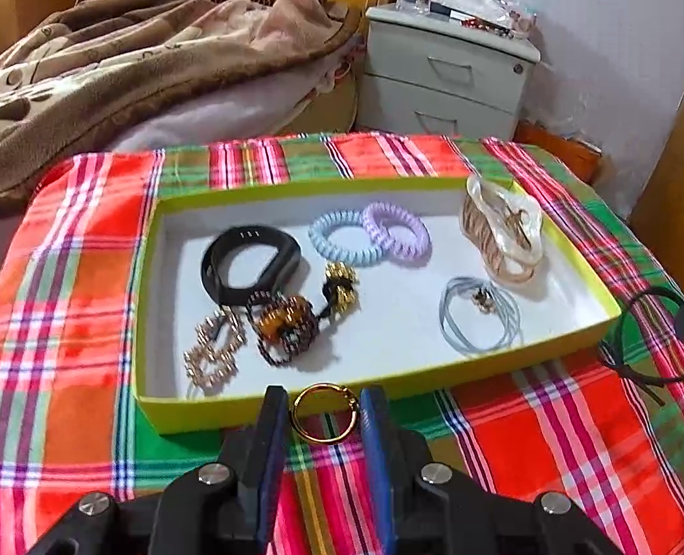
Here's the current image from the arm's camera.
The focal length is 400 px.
Find the depth of the spot at (2, 431). Measure in metres. Just the number. 0.138
what depth is the spot at (406, 526) at
Measure in metres. Just the number. 0.064
Which one is more in the foreground, the spot at (46, 403) or the spot at (580, 426)? spot at (46, 403)
How far does the spot at (333, 312) lie from the point of view of this shot (metres)? Just the number. 0.223
What is the depth value of the spot at (488, 336) (metres)? Just the number. 0.225
Check whether the distance from the camera to the spot at (155, 224) is below 0.1 m. Yes or no? no
How far would I have to move to get from the spot at (580, 426) to the spot at (155, 224) in a straight line (metres)? Just the number. 0.282
